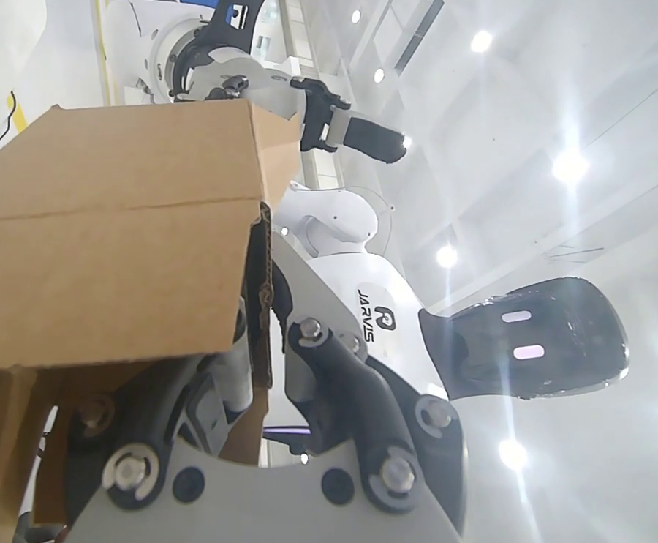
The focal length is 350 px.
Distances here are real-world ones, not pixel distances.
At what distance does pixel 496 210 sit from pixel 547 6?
2192 mm

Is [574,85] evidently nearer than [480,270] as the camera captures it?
Yes

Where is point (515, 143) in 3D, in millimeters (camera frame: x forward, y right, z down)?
(4109, 2079, -1433)

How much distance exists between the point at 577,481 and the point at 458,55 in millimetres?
4769

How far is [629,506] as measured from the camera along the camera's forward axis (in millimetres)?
3114

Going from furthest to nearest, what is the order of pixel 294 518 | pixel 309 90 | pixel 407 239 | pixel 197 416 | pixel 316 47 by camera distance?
pixel 316 47 > pixel 407 239 > pixel 309 90 > pixel 197 416 > pixel 294 518

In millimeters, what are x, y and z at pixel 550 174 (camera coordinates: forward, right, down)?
(3919, 2305, -1017)

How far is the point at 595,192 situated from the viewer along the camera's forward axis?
11.887 ft

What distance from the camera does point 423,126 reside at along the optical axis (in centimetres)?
500.8

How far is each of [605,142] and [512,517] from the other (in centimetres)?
375.7

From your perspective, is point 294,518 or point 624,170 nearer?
point 294,518

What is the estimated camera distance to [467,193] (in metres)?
4.61

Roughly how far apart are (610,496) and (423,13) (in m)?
5.77

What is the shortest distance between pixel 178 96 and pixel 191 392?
23.5 cm

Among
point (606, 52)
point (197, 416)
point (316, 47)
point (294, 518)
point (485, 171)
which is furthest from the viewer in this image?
point (316, 47)

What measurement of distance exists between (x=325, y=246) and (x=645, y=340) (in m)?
3.80

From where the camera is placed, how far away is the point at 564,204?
384.1cm

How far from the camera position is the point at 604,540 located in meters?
3.23

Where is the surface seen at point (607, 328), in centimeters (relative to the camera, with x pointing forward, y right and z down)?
(52.5, 37.3, 7.6)

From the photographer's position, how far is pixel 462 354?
0.60 meters

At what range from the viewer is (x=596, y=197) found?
11.877 feet

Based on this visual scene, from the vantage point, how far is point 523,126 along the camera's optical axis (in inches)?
158.54

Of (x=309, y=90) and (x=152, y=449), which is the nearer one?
(x=152, y=449)
